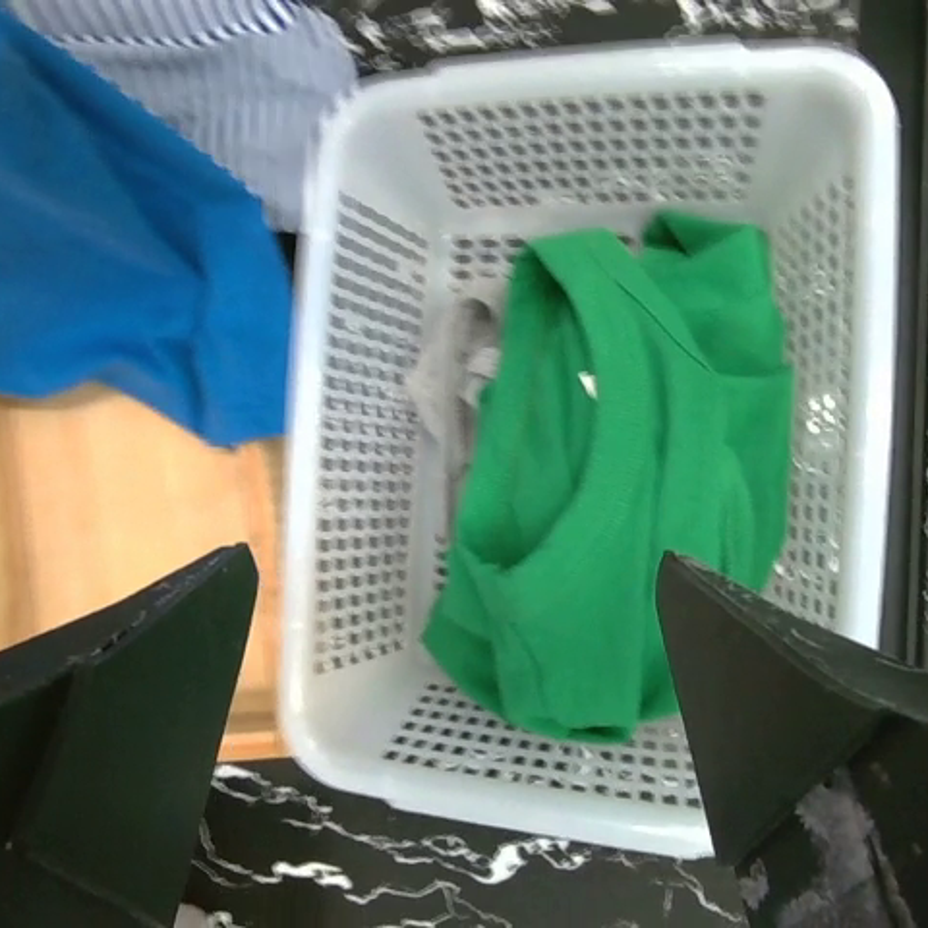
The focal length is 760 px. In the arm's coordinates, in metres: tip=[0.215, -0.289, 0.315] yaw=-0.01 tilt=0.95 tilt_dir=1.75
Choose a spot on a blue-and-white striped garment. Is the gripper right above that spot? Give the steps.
Blue-and-white striped garment: at (244, 76)
Spot straight below the gripper: (567, 543)
Offset right in the picture ≈ -0.188 m
Offset up in the picture ≈ 0.256 m
Picture right, in the arm's axes = (cos(yaw), sin(yaw)) = (cos(-0.01), sin(-0.01)) = (1.000, -0.010)
Picture up, in the arm's axes = (-sin(yaw), cos(yaw)) = (0.010, 1.000)
Move = offset right × picture right + offset up × picture up = -0.188 × (1.000, -0.010) + 0.256 × (0.010, 1.000) = (-0.185, 0.258) m
New position = tip + move = (0.215, -0.289) + (-0.185, 0.258) = (0.030, -0.031) m
Length of the move = √((-0.185)² + 0.258²) = 0.317 m
Lined up (within 0.02 m)? 0.317 ≥ 0.02, so no
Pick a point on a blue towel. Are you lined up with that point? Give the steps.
Blue towel: at (43, 242)
Spot straight below the gripper: (567, 543)
Offset right in the picture ≈ -0.247 m
Offset up in the picture ≈ 0.140 m
Picture right, in the arm's axes = (cos(yaw), sin(yaw)) = (cos(-0.01), sin(-0.01)) = (1.000, -0.010)
Picture up, in the arm's axes = (-sin(yaw), cos(yaw)) = (0.010, 1.000)
Move = offset right × picture right + offset up × picture up = -0.247 × (1.000, -0.010) + 0.140 × (0.010, 1.000) = (-0.246, 0.142) m
New position = tip + move = (0.215, -0.289) + (-0.246, 0.142) = (-0.031, -0.147) m
Length of the move = √((-0.246)² + 0.142²) = 0.284 m
Lined up (within 0.02 m)? 0.284 ≥ 0.02, so no
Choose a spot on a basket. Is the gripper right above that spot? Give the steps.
Basket: at (455, 163)
Spot straight below the gripper: (567, 543)
Offset right in the picture ≈ -0.069 m
Offset up in the picture ≈ 0.201 m
Picture right, in the arm's axes = (cos(yaw), sin(yaw)) = (cos(-0.01), sin(-0.01)) = (1.000, -0.010)
Picture up, in the arm's axes = (-sin(yaw), cos(yaw)) = (0.010, 1.000)
Move = offset right × picture right + offset up × picture up = -0.069 × (1.000, -0.010) + 0.201 × (0.010, 1.000) = (-0.067, 0.202) m
New position = tip + move = (0.215, -0.289) + (-0.067, 0.202) = (0.148, -0.087) m
Length of the move = √((-0.067)² + 0.202²) = 0.213 m
Lined up (within 0.02 m)? 0.213 ≥ 0.02, so no
